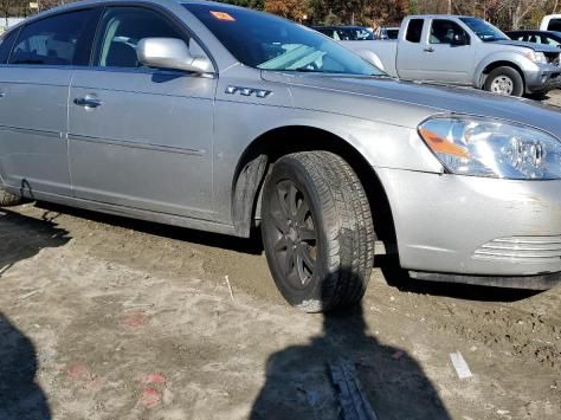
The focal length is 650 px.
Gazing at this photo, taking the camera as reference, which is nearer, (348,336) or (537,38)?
(348,336)

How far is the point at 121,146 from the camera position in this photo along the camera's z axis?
386cm

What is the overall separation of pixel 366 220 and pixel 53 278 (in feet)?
6.30

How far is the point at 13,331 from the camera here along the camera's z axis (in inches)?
124

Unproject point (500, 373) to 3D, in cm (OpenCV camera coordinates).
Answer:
(94, 70, 277)

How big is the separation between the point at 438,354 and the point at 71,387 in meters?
1.58

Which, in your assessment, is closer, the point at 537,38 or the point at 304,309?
the point at 304,309

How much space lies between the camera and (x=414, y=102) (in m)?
2.96

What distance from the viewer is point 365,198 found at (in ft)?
10.1

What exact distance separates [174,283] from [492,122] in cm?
196

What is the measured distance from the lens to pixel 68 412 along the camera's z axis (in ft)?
8.15

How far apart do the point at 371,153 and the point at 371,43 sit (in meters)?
12.7

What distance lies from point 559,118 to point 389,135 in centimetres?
87

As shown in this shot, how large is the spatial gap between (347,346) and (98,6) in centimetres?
277

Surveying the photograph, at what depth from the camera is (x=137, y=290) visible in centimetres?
365

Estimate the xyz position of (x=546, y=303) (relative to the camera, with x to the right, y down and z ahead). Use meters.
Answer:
(1.45, 0.51, 3.49)

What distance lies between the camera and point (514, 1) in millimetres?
38683

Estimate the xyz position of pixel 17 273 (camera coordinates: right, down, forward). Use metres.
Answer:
(-1.56, 0.38, 3.91)

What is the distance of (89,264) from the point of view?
405 centimetres

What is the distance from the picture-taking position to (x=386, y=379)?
271cm

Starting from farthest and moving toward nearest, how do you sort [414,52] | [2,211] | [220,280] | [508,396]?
[414,52]
[2,211]
[220,280]
[508,396]

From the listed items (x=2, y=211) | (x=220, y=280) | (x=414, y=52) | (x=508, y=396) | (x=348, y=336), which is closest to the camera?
(x=508, y=396)
